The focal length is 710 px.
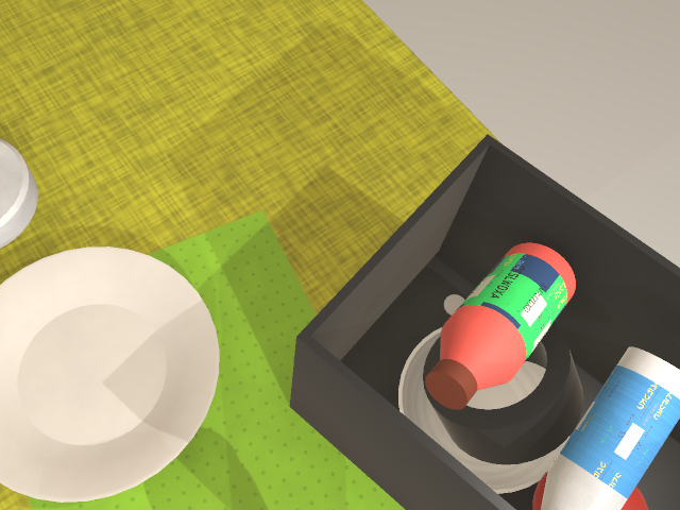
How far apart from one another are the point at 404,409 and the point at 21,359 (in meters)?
0.309

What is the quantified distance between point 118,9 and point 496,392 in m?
0.540

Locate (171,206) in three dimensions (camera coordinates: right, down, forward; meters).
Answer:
(-0.154, -0.044, 0.647)

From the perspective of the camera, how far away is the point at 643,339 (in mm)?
535

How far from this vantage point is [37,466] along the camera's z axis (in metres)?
0.525

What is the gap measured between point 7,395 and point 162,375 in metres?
0.119

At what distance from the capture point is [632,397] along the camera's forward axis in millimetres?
453

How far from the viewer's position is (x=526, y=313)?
1.549 feet

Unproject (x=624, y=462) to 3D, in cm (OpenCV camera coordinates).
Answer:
(17.5, 12.8, 44.6)

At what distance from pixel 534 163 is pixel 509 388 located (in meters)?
1.246

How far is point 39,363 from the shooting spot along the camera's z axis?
1.866 feet

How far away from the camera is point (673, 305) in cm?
48.7

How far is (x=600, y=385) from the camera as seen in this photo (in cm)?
60.5

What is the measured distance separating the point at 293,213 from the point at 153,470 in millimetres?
256

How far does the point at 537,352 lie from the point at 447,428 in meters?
0.092

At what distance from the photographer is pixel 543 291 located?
0.488 m

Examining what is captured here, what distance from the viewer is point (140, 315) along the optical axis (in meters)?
0.594

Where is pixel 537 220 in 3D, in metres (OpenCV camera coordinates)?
(0.142, -0.025, 0.521)
